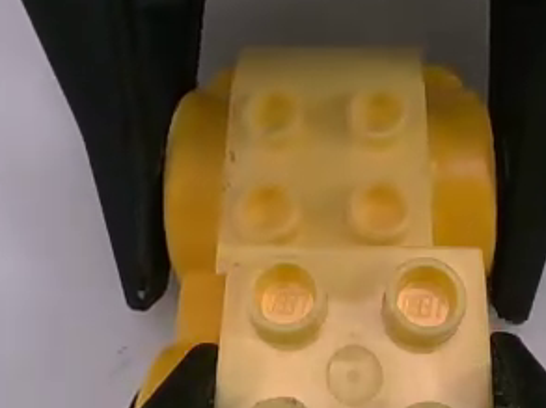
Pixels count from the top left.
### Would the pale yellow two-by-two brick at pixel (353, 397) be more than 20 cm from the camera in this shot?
no

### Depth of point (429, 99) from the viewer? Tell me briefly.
Point (429, 99) is at a depth of 12.0 cm.

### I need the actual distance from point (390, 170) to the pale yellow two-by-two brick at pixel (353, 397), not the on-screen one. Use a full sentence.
Taking depth into account, point (390, 170) and the pale yellow two-by-two brick at pixel (353, 397) are 3.8 cm apart.

